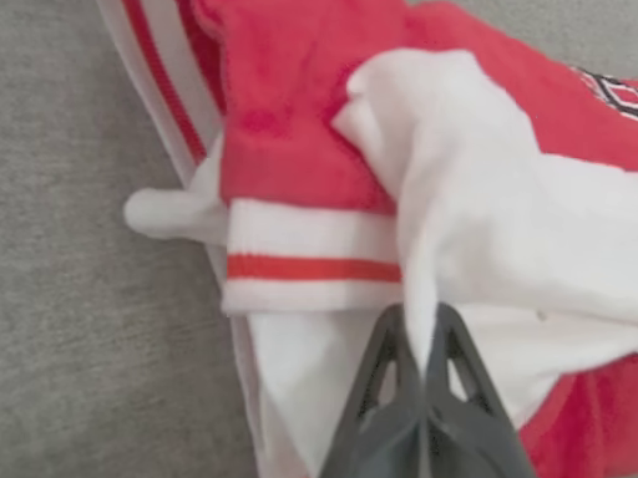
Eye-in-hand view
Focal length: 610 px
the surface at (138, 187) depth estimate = 13.9 cm
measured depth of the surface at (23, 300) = 12.2 cm
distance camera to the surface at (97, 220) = 13.3 cm
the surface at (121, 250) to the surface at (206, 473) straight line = 4.7 cm
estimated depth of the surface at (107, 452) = 11.9 cm
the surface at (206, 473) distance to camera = 12.4 cm
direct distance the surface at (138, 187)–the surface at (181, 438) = 5.3 cm
